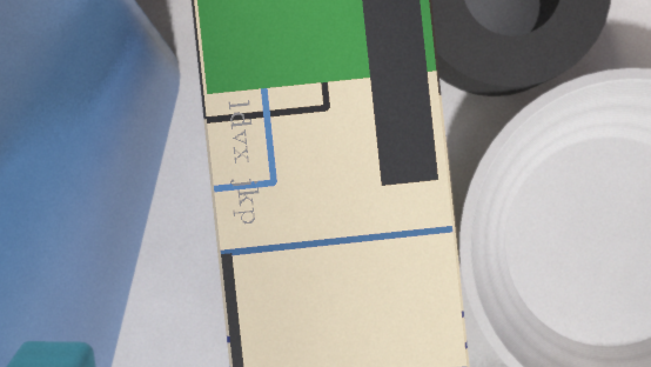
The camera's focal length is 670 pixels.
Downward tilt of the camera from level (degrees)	86°
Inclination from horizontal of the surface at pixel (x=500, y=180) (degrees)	45°
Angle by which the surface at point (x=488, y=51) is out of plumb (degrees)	90°
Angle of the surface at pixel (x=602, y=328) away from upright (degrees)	90°
